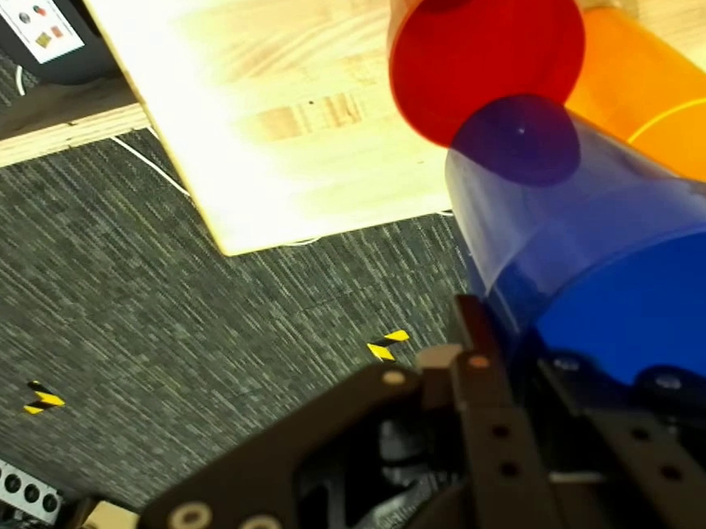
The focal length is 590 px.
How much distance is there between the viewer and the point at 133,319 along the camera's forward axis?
2.040 meters

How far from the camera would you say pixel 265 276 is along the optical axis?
1.919m

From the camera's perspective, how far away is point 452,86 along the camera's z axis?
31.1 cm

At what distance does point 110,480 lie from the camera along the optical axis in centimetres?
275.2

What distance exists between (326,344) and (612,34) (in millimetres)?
1868

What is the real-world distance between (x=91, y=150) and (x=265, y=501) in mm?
1687

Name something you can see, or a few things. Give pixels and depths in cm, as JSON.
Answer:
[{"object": "dark blue plastic tumbler", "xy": [593, 195], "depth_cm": 14.8}]

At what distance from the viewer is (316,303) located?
2.012 metres

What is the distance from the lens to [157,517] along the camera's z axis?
8.3cm

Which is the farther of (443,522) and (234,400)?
(234,400)

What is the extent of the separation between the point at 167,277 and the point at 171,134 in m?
1.537

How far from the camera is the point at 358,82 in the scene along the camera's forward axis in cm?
42.8

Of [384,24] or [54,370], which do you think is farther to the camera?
[54,370]

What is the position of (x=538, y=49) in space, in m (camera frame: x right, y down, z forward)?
(0.089, -0.103, 0.282)

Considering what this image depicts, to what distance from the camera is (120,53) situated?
41.0 cm

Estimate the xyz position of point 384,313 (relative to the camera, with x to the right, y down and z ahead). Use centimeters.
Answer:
(10.9, 17.0, 205.2)

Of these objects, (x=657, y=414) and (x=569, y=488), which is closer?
(x=569, y=488)

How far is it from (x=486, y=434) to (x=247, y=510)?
0.126 feet
